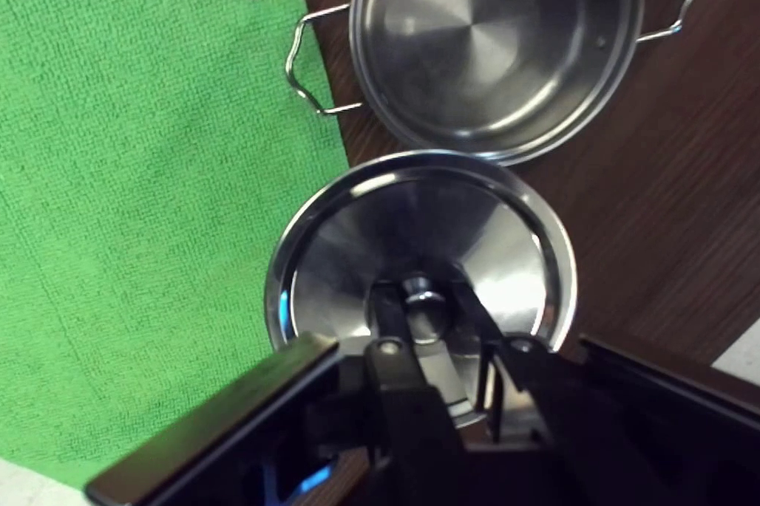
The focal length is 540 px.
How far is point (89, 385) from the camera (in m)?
0.27
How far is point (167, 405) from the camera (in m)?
0.27
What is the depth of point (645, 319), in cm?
26.3
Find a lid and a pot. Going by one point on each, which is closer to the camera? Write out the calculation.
Lid: pixel (369, 236), depth: about 17.3 cm
Pot: pixel (473, 66), depth: about 21.3 cm
Comparison: 17.3 < 21.3
Closer: lid
